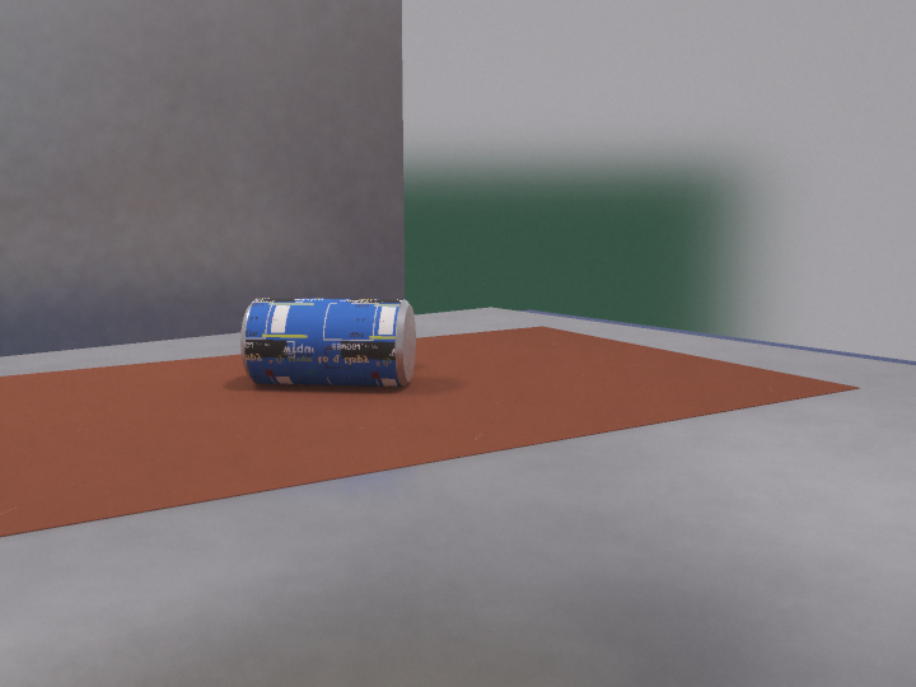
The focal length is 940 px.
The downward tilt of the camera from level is 9°.
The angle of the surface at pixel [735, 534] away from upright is 90°.
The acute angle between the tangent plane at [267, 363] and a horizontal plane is 69°.
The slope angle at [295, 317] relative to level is 48°.
